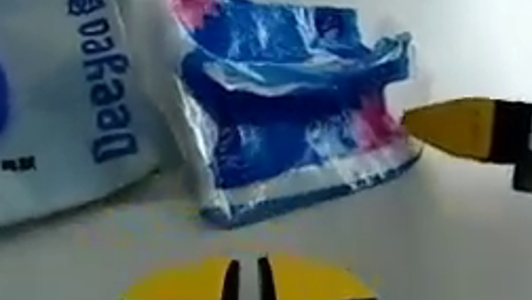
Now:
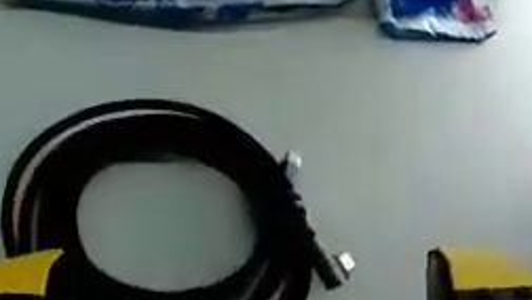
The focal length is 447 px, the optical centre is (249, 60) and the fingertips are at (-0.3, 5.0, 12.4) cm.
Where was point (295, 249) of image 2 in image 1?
out of view
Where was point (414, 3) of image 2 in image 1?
[277, 139]
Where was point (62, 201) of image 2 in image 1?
out of view
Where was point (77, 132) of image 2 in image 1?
out of view
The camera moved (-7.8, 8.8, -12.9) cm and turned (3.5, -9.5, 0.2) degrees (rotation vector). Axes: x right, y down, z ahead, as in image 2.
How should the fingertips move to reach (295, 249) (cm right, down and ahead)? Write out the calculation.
Same point in image 1: out of view, so can't triangulate
Depth by eye ~ 15.9 cm
Right of the camera ~ 1.7 cm
Down from the camera ~ 7.2 cm
From the fingertips = (right, down, depth) - fingertips = (1.7, 7.2, 15.9) - (-0.3, 5.0, 12.4) = (2.0, 2.2, 3.5) cm
Would the fingertips close on that exact spot? no
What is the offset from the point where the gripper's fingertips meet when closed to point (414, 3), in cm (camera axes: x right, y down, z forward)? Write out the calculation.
Same point in image 1: (277, 139)
Lens distortion: small
Corrected for the turn = (277, 139) rotated by (-3.5, 9.5, -0.2) degrees = (354, 170)
Shift in y = 170 - 3 = 167 px
Pixels from centre = 170 - 60 = 110 px
Depth = (focal length * move down - pixels from centre * move ahead) / shift = (447 * 8.8 - 110 * (-12.9)) / 167 = (3933.6 - (-1419)) / 167 = 5352.6 / 167 = 32.1 cm
Right of the camera ~ 12.5 cm
Down from the camera ~ -4.3 cm
From the fingertips = (right, down, depth) - fingertips = (12.5, -4.3, 32.1) - (-0.3, 5.0, 12.4) = (12.8, -9.3, 19.7) cm
Would the fingertips close on that exact spot? no
